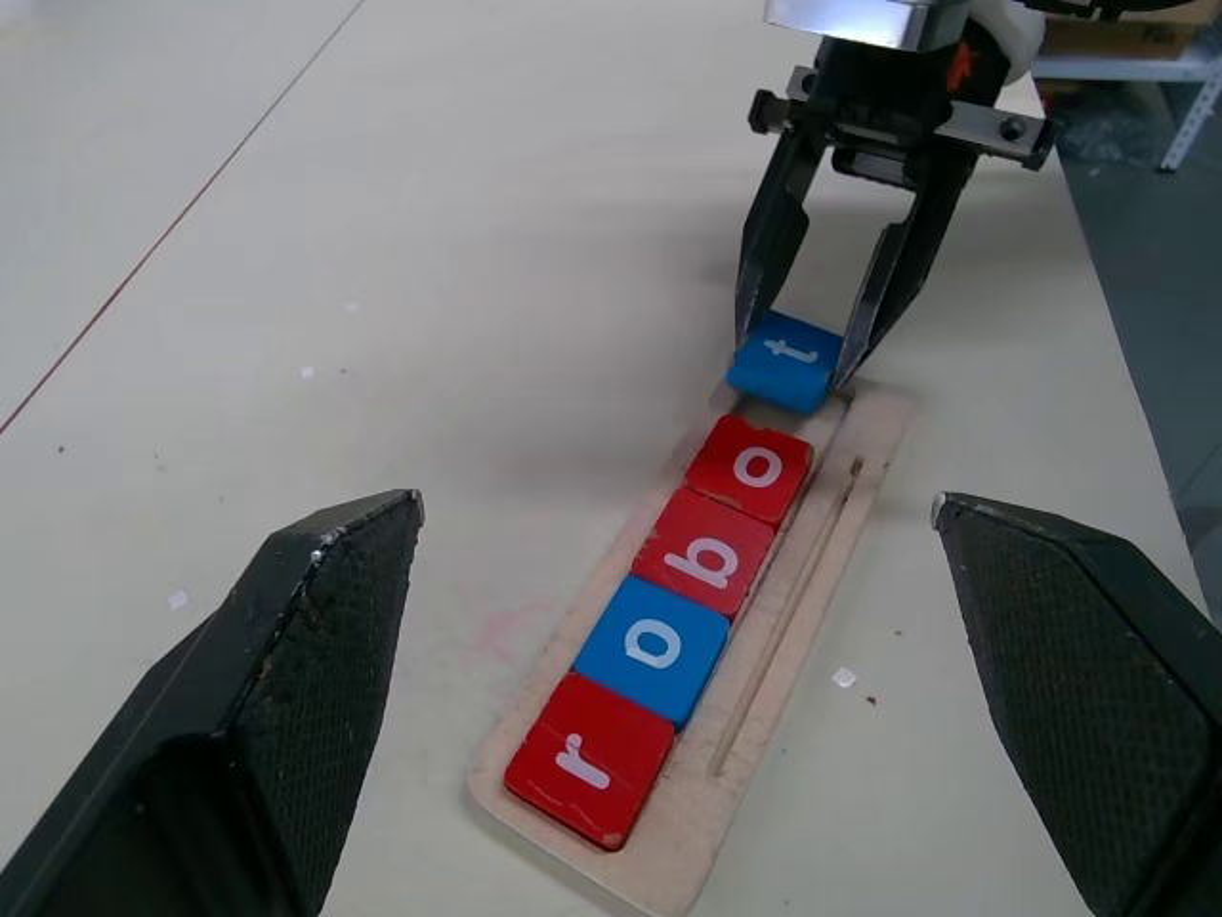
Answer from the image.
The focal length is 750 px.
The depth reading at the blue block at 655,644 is 18.6 centimeters.
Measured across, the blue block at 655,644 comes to 3.0 centimeters.
